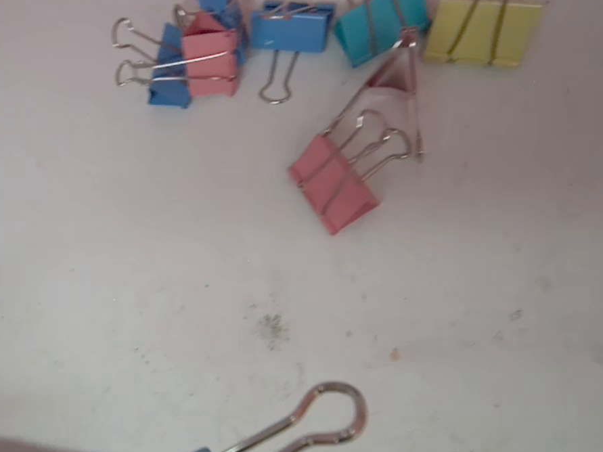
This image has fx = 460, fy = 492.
By my estimate, the point at (x=443, y=427) is twenty-eight centimetres from the camera.
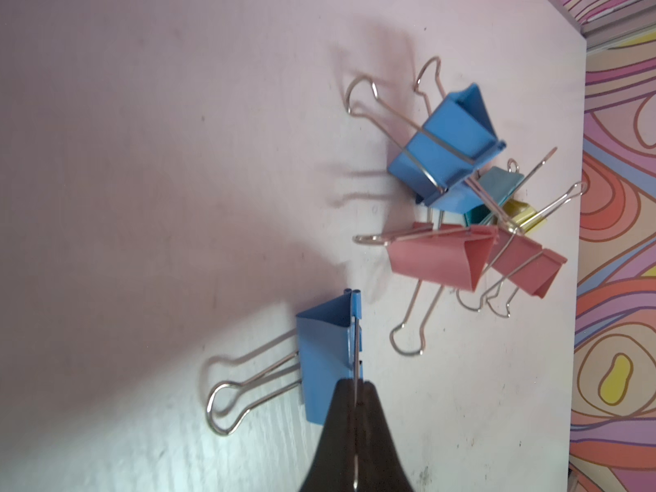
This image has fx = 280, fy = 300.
By my estimate, the point at (x=358, y=63) is fourteen centimetres from the camera.
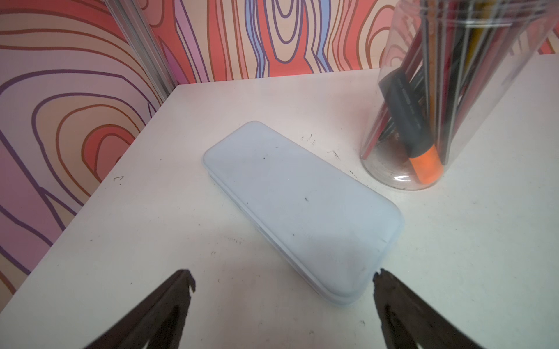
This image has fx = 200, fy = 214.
By my estimate, the point at (x=294, y=203) is seventeen centimetres from the camera.
